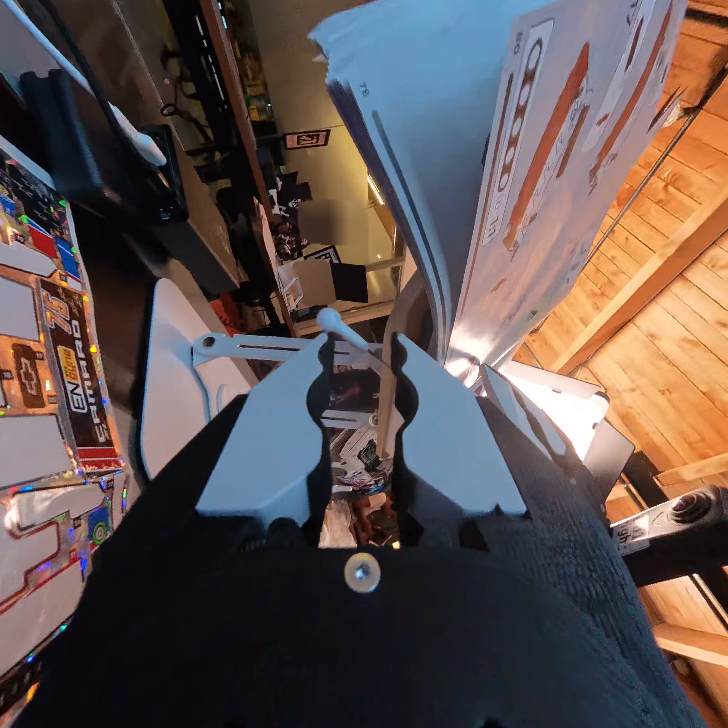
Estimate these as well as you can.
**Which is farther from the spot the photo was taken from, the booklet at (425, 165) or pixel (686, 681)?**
pixel (686, 681)

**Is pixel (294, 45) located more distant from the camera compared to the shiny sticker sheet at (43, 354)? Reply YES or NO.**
YES

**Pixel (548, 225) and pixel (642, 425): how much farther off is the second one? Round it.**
about 9 feet

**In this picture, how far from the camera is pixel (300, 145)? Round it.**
about 7 feet

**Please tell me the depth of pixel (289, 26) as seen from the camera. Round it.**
about 8 feet

